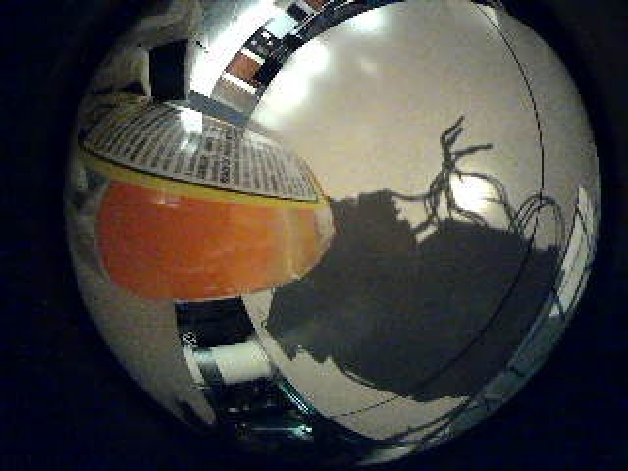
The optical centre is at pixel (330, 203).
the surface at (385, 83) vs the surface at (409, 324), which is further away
The surface at (385, 83) lies farther out.

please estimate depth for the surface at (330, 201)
15.4 cm from the camera.

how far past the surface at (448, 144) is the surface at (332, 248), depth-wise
Around 4.2 cm, I think.

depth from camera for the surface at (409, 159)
The depth is 11.2 cm.

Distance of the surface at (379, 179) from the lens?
Roughly 12.5 cm.

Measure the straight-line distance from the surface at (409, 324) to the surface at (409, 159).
About 12.7 cm, straight-line.

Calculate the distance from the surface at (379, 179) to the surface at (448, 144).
Roughly 6.5 cm.

